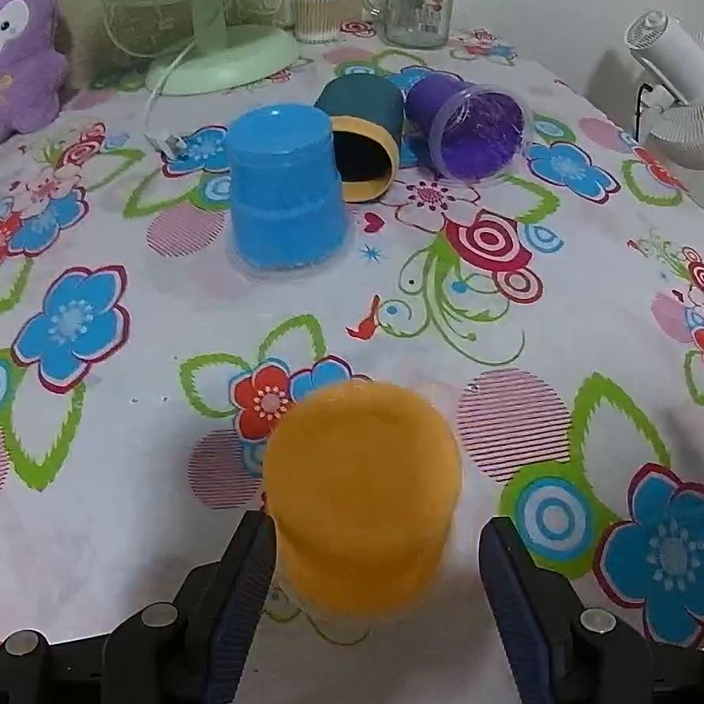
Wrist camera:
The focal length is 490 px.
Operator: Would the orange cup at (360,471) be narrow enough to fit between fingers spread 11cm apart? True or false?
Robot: true
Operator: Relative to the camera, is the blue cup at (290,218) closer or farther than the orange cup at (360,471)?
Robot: farther
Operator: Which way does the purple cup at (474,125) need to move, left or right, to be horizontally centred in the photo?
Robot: left
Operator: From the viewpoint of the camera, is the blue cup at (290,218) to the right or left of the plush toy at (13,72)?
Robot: right
